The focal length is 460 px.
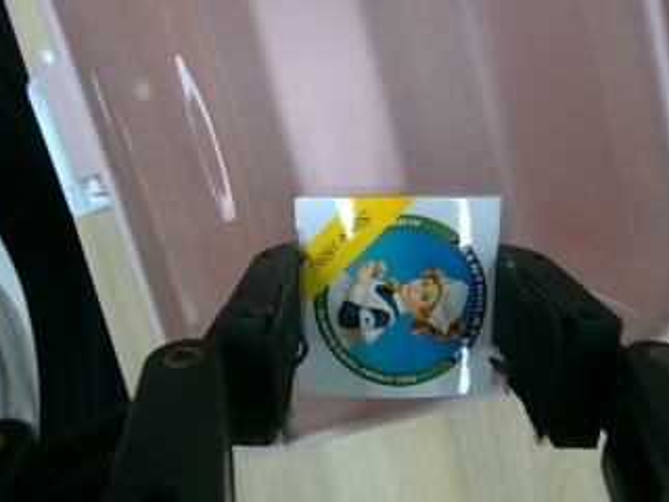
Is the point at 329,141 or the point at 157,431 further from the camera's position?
the point at 329,141

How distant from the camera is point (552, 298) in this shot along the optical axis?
75 millimetres

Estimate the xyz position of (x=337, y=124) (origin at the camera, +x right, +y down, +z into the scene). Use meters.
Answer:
(0.002, -0.066, 0.236)

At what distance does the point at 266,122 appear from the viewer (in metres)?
0.238

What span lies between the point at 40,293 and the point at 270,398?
31.9cm

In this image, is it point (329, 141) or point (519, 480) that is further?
point (519, 480)

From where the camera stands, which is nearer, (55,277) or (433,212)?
(433,212)

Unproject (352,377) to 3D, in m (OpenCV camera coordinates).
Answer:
(0.004, 0.029, 0.104)

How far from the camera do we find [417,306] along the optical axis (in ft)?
0.320

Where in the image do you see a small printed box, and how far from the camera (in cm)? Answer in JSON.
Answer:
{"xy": [396, 293], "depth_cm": 9.8}

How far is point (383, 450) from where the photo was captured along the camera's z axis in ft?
0.894

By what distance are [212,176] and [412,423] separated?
18.2cm

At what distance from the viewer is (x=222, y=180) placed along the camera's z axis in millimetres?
243

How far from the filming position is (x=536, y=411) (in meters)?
0.077

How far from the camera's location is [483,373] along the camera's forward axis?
9.9cm

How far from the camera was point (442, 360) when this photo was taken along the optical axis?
0.326 ft

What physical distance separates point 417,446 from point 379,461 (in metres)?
0.025

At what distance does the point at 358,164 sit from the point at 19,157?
24.7cm
